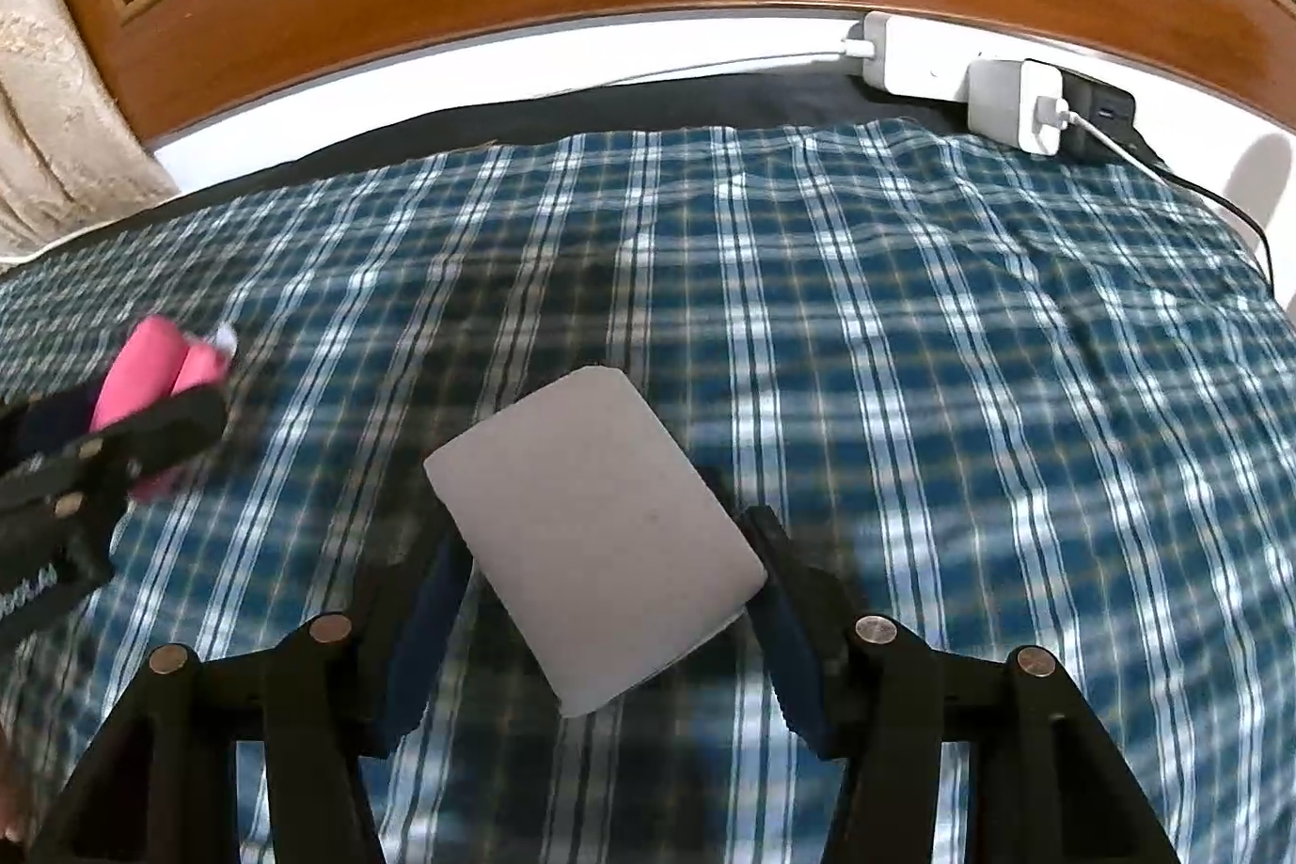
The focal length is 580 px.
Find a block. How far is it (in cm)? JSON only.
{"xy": [593, 534], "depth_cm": 10.0}
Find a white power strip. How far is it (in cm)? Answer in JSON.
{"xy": [919, 61], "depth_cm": 23.6}
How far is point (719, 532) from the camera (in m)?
0.096
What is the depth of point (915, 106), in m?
0.259
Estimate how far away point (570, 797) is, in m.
0.098
